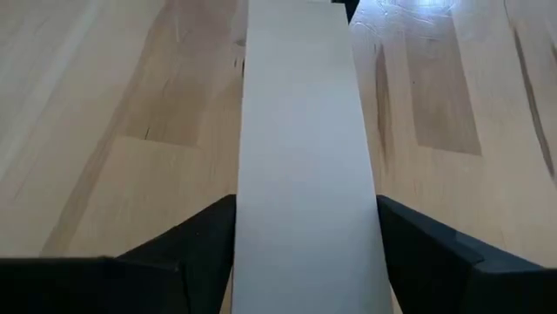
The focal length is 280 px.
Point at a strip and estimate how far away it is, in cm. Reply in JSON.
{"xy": [310, 269], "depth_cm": 9.2}
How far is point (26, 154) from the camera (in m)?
0.149
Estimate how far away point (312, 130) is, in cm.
11.8
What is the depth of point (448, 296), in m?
0.061
